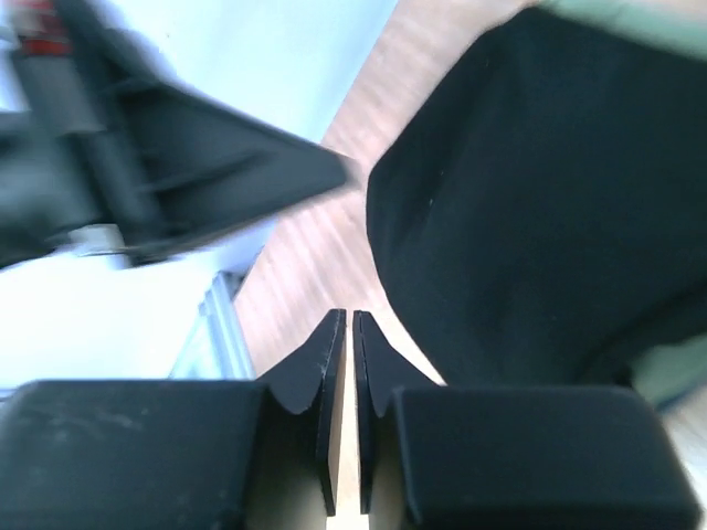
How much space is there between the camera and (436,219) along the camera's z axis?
0.267 m

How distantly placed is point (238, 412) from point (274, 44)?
0.507m

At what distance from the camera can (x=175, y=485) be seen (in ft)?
0.096

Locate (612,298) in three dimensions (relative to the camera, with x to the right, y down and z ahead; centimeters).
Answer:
(11.1, 1.5, 18.5)

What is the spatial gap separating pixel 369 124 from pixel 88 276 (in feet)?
1.413

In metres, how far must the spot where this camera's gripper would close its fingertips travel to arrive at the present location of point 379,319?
0.235

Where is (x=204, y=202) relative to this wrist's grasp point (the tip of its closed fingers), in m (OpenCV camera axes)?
(-0.056, -0.042, 0.018)

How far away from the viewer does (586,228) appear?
19.8 centimetres

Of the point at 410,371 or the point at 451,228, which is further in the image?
the point at 451,228

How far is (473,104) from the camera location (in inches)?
9.98

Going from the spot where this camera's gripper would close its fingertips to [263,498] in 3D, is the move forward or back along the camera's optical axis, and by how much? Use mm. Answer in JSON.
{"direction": "back", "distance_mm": 114}

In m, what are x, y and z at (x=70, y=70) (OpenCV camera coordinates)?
(-0.098, -0.067, 0.148)

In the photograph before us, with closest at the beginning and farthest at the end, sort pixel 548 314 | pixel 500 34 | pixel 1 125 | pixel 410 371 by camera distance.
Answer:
pixel 410 371
pixel 1 125
pixel 548 314
pixel 500 34

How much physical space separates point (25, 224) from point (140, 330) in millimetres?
593

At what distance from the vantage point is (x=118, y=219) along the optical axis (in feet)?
0.505

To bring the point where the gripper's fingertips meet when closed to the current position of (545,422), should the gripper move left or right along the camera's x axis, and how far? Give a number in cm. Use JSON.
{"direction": "right", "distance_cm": 1.7}

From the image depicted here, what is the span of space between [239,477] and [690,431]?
0.836 ft

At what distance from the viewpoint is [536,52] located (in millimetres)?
226

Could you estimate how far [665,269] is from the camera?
171mm

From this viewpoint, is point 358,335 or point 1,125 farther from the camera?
point 1,125

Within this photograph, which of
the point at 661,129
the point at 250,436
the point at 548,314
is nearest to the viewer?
the point at 250,436

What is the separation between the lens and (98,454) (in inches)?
1.20

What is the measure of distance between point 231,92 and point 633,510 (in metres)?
0.525

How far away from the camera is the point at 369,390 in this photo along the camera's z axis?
7.5cm

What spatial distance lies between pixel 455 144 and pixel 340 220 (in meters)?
0.198

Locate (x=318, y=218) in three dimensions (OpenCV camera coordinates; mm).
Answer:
(-40, -51, 473)
